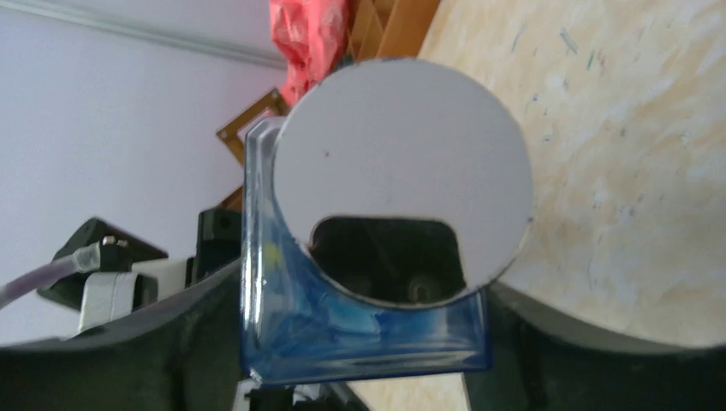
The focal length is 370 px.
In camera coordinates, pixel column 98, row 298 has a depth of 18 centimeters.
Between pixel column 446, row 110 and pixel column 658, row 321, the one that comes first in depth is pixel column 446, row 110.
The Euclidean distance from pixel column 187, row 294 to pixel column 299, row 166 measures 5 centimeters.
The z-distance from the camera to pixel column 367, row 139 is 7 centimeters.
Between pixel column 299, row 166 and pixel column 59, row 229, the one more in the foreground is pixel column 299, row 166.
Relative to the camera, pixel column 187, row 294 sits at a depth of 10 centimeters.
